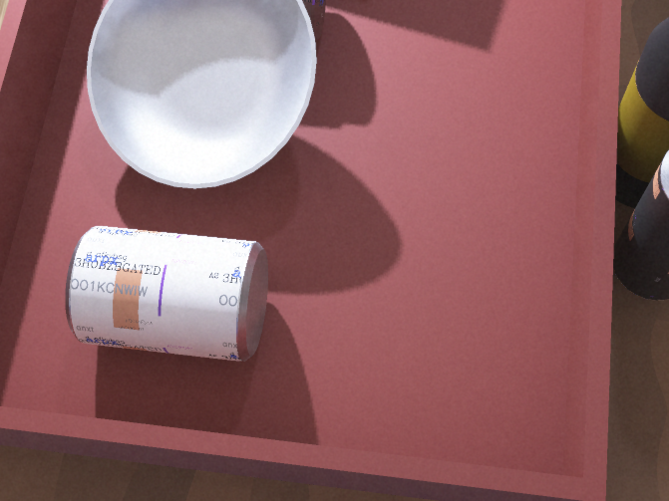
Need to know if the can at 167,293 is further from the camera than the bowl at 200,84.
no
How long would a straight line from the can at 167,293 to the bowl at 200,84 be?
7 inches
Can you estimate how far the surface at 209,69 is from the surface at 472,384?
11 inches
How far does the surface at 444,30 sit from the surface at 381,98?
3 inches
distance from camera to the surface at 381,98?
27 inches
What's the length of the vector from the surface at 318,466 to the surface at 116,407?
6 inches
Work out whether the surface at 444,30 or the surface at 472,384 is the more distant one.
the surface at 444,30
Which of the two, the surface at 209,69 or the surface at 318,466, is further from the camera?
the surface at 209,69
